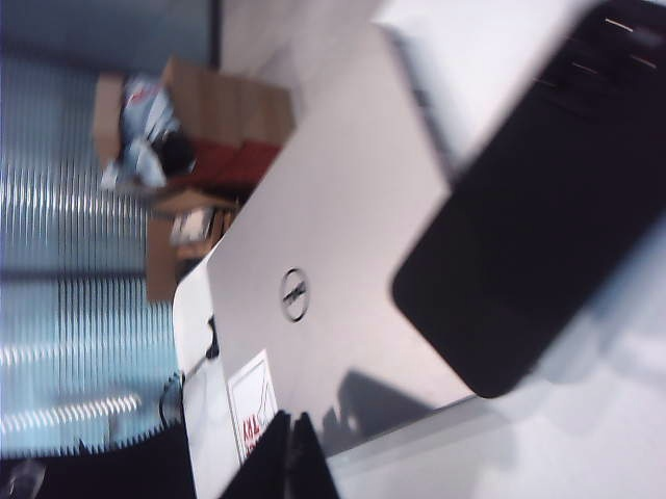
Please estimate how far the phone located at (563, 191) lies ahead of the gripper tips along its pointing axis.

Approximately 0.115 meters

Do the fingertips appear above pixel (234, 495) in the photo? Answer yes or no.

Yes

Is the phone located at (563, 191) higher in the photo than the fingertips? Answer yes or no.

Yes

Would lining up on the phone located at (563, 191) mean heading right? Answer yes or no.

Yes

